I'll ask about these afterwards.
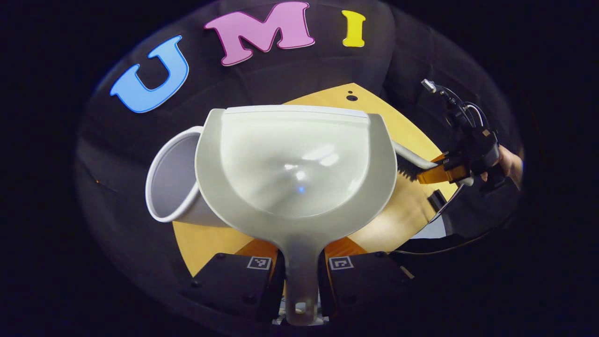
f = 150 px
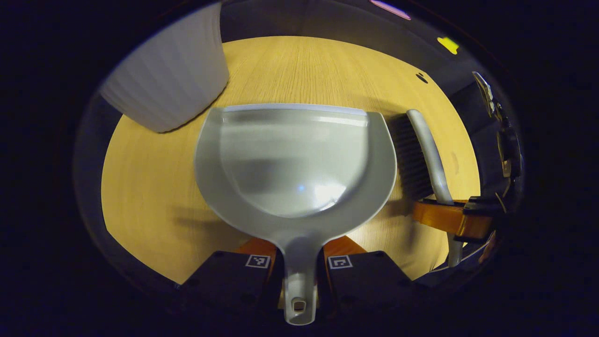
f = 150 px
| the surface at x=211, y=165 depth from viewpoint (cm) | 14 |
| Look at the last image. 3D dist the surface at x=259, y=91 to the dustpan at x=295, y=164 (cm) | 14 |
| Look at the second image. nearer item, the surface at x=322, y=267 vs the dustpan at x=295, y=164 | surface at x=322, y=267 |
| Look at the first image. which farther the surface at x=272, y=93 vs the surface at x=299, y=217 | surface at x=272, y=93 |
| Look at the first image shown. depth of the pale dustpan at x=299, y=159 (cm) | 16 |
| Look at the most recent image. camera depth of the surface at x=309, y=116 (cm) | 16 |
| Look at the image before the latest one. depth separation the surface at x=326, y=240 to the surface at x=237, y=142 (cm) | 5 |
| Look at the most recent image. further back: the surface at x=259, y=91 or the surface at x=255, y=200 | surface at x=259, y=91 |
